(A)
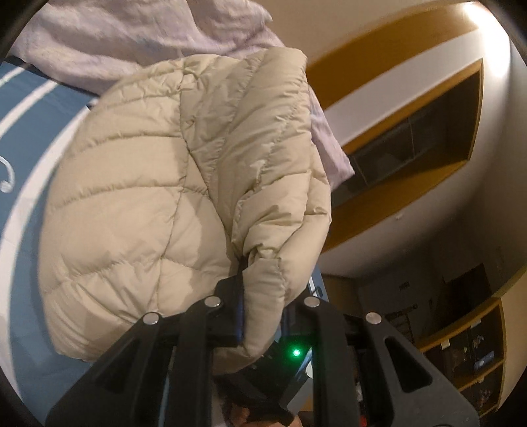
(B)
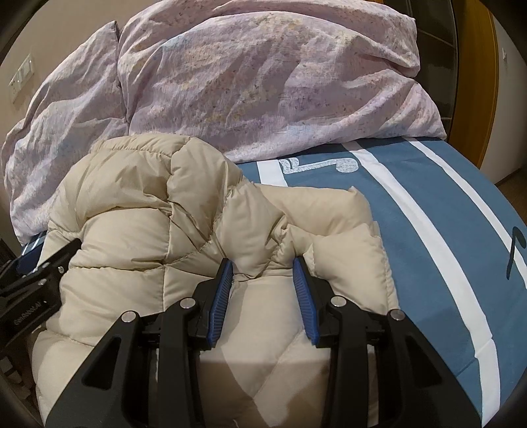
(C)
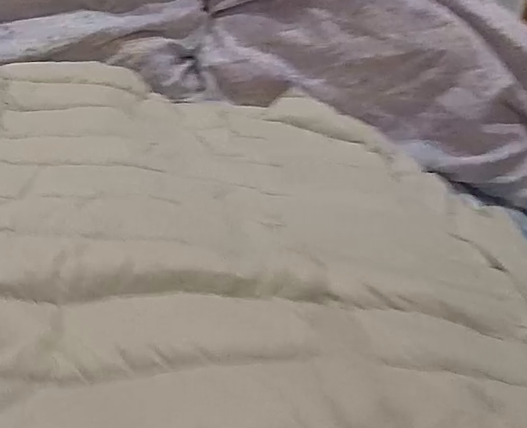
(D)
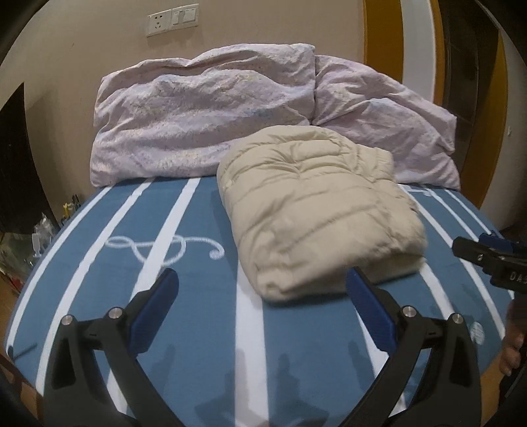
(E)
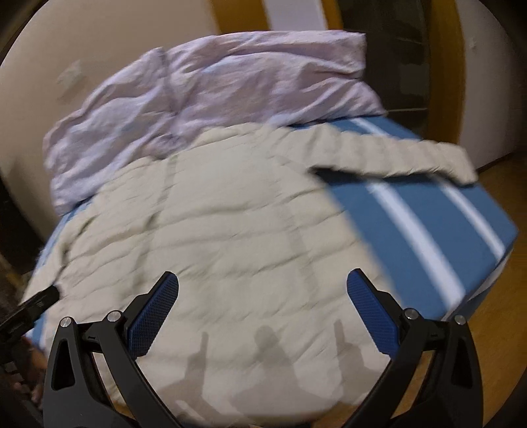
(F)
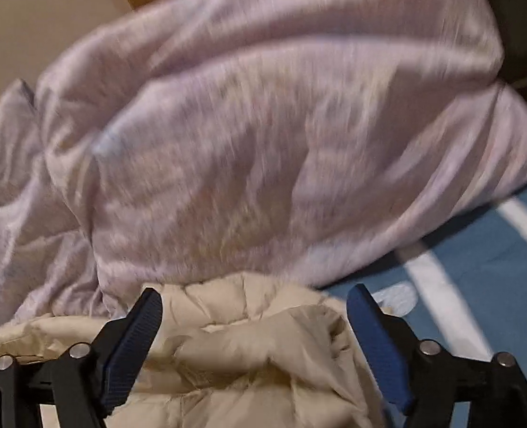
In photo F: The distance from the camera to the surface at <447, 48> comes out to 20.6 centimeters.
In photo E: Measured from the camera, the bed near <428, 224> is 19.6 centimeters away.
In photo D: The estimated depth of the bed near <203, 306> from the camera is 20.2 centimeters.
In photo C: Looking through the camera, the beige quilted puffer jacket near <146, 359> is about 19.4 centimeters away.
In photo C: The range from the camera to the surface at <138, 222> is 27.2 centimeters.
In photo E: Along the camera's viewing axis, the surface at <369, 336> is 12.0 centimeters out.
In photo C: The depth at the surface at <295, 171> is 42.3 centimeters.
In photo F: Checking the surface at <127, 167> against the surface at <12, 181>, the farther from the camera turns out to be the surface at <12, 181>.
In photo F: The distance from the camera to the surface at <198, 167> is 22.4 centimeters.
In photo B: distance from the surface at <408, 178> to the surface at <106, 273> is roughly 30.5 centimeters
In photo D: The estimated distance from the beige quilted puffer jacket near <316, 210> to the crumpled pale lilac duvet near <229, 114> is 33.4 centimeters.
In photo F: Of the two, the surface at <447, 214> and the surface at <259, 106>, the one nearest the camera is the surface at <259, 106>.
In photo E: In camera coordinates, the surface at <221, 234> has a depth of 23.0 centimeters.
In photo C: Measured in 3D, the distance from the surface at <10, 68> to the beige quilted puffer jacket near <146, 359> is 33.8 centimeters.
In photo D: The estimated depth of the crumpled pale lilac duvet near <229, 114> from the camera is 42.2 centimeters.
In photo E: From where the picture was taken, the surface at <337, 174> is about 30.6 centimeters away.
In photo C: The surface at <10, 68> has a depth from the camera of 39.5 centimeters.
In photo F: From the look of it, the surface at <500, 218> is 23.0 centimeters from the camera.
